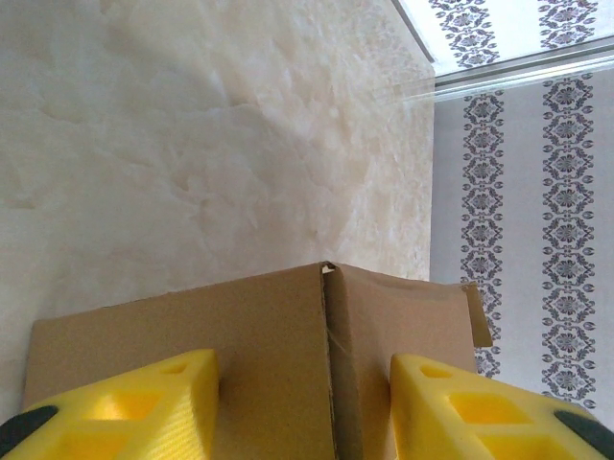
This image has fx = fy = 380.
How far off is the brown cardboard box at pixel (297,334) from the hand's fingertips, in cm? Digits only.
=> 1.6
